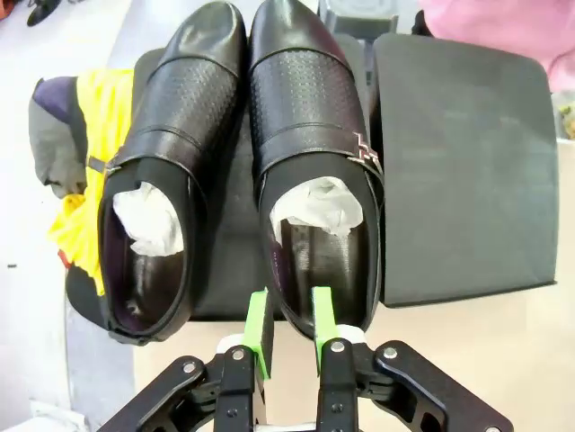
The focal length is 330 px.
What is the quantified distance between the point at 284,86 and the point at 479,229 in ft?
0.720

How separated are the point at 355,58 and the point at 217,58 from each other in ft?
0.400

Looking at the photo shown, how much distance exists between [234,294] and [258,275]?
2.7cm

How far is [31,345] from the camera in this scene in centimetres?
120.5

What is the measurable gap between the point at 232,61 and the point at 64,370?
1.631 meters

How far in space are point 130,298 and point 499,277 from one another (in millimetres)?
336

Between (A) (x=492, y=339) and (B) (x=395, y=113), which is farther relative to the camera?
(A) (x=492, y=339)

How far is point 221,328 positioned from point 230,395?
0.274 meters

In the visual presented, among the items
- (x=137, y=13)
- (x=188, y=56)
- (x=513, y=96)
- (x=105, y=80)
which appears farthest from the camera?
(x=137, y=13)

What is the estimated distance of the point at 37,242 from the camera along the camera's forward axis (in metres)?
1.304

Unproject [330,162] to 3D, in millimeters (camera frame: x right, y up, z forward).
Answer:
(23, 32, 176)

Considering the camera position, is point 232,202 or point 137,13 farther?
point 137,13

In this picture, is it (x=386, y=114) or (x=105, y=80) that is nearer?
(x=386, y=114)

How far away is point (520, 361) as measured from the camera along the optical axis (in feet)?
1.036

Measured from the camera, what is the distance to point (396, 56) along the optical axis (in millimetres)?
263

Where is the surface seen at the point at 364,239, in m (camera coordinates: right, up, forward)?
(0.044, -0.011, 0.186)

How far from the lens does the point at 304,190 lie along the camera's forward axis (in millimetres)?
176

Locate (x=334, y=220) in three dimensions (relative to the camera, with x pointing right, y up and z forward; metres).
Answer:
(0.026, 0.000, 0.184)

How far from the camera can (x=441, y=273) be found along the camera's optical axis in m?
0.275

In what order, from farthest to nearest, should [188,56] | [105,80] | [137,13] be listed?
[137,13] → [105,80] → [188,56]

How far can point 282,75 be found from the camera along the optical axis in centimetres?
21.0

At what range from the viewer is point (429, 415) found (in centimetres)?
7.3

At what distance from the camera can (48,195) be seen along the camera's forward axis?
1.345 meters
